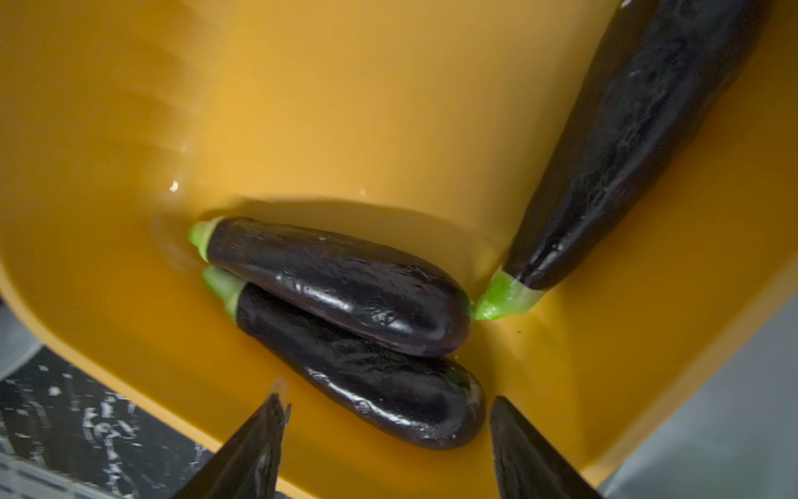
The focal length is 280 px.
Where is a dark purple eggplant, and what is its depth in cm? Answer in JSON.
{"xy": [419, 397], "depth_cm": 12.5}
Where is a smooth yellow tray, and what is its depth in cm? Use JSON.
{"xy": [372, 120], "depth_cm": 14.2}
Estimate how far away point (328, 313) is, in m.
0.128
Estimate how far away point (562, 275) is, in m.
0.115
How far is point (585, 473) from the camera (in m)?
0.094
